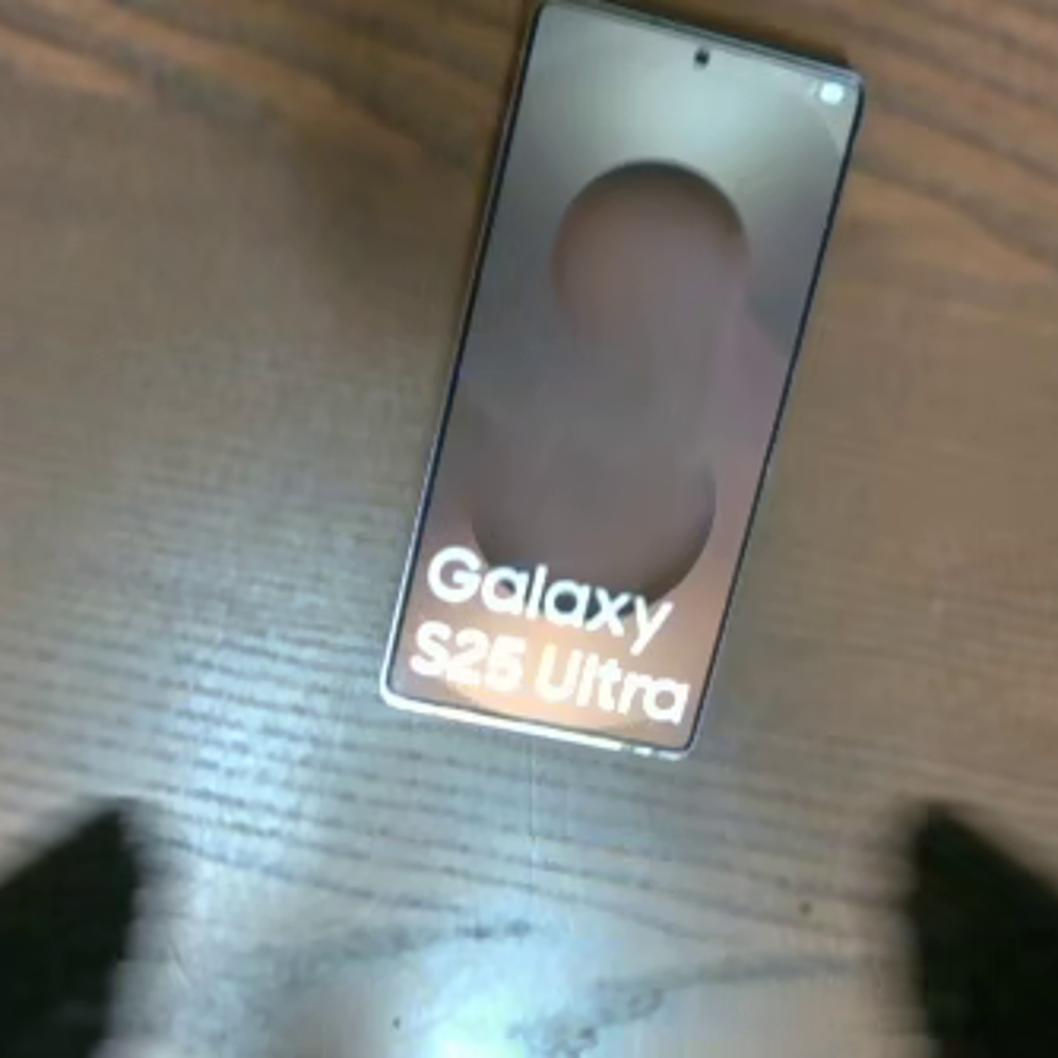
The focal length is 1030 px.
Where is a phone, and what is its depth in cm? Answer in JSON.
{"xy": [682, 128], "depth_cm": 22.4}
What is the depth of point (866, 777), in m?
0.267
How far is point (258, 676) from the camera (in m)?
0.245
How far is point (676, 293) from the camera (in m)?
0.232
